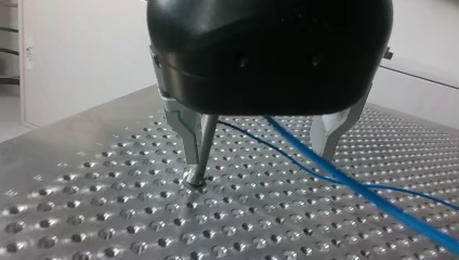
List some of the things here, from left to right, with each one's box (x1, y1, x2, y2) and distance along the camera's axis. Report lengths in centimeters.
- metal rod: [0, 75, 21, 86]; 170.8 cm
- metal rod: [186, 115, 219, 186]; 24.3 cm

